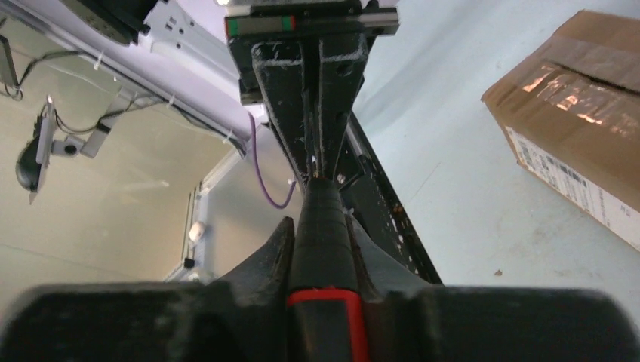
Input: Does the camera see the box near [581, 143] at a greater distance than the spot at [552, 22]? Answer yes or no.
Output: No
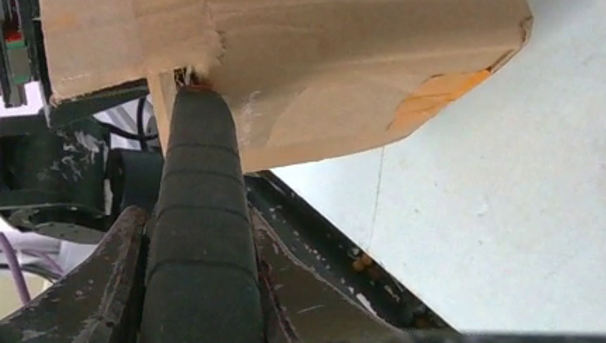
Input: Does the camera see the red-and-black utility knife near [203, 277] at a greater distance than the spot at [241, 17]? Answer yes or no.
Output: No
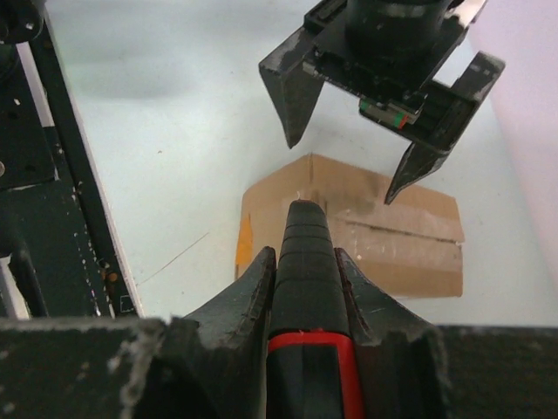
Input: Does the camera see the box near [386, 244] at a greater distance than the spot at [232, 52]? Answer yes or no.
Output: No
